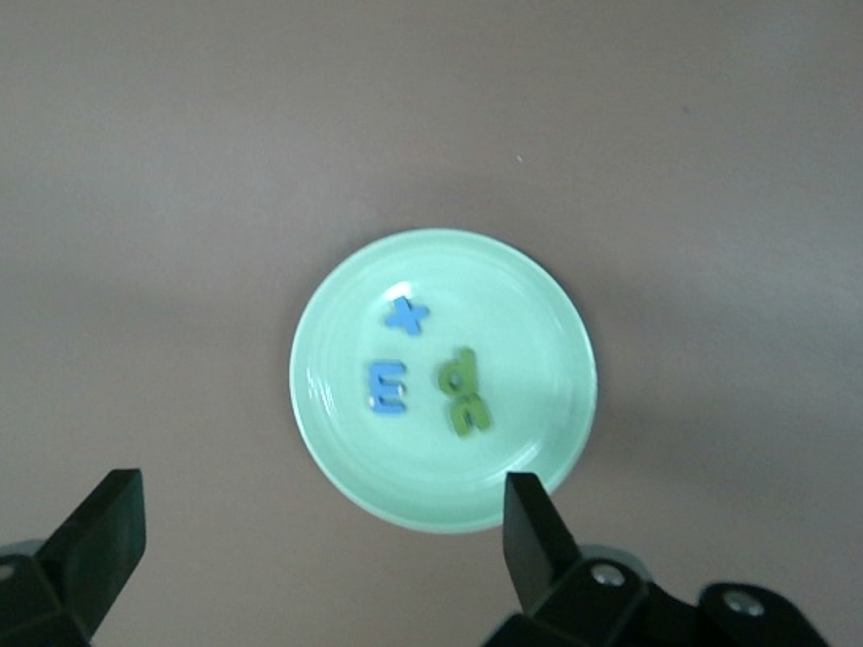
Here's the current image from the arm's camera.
- The green plate at (x=425, y=476), left of the hand or right of it?
- Right.
- Looking down the gripper's axis, how far ahead of the tips is the green plate at (x=425, y=476) in inches?
- 10.1 in.
